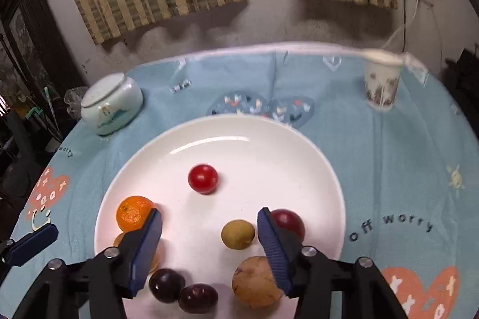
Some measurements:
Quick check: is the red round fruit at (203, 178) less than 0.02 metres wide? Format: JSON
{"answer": false}
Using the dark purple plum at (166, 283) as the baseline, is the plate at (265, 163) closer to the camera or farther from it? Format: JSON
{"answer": "farther"}
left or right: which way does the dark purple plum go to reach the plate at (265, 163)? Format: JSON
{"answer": "right"}
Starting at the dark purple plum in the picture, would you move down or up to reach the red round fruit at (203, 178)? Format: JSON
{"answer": "up"}
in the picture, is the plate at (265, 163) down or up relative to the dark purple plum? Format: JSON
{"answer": "up"}
